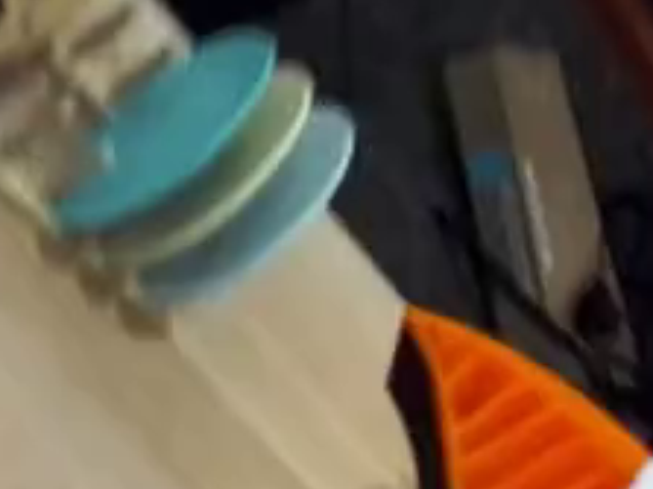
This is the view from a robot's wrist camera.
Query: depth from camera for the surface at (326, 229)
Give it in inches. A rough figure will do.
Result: 24
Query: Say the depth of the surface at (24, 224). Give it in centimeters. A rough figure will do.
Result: 48
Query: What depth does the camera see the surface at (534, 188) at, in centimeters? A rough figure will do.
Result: 218
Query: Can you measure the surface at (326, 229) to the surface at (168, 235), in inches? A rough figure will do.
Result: 8
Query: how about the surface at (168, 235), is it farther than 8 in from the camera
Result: yes
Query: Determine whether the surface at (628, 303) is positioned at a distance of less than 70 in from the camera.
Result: no
